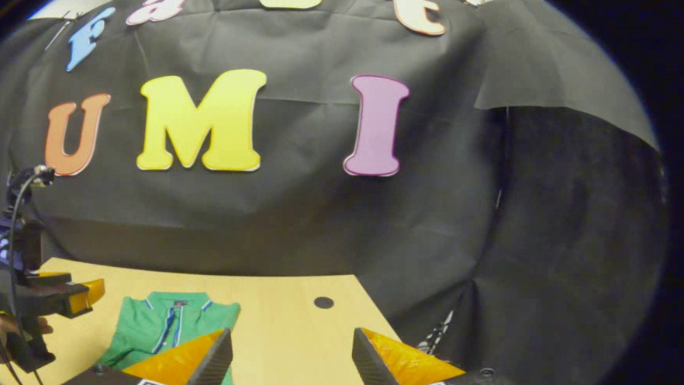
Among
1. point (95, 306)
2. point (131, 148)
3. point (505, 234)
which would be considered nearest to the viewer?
point (95, 306)

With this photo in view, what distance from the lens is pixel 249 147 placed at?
59.6 cm

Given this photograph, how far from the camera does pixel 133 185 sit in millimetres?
503

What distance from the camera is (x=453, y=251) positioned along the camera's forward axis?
0.758 m

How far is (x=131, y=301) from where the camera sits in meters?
0.379

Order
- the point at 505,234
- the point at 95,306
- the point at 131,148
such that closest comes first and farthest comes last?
the point at 95,306 → the point at 131,148 → the point at 505,234

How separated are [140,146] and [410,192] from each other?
794 mm

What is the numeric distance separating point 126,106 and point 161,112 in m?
0.138

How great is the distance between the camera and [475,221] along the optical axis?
77.0 cm

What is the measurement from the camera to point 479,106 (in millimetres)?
738

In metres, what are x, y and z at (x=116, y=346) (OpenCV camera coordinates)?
(-0.412, 0.319, 0.224)

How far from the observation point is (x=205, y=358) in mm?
78

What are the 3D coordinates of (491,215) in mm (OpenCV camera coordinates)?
(543, 69, 773)

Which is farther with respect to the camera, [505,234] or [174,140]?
[505,234]

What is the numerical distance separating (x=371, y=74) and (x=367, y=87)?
2.35 inches

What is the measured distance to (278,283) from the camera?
0.655 metres

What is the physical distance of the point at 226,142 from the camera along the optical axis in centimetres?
57.6

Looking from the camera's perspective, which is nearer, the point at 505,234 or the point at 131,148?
the point at 131,148

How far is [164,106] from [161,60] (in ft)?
0.627

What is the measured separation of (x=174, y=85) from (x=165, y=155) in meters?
0.233

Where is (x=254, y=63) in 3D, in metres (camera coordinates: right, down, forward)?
(-0.215, -0.420, 0.574)

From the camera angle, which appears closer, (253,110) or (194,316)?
(194,316)

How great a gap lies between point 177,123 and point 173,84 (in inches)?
5.50
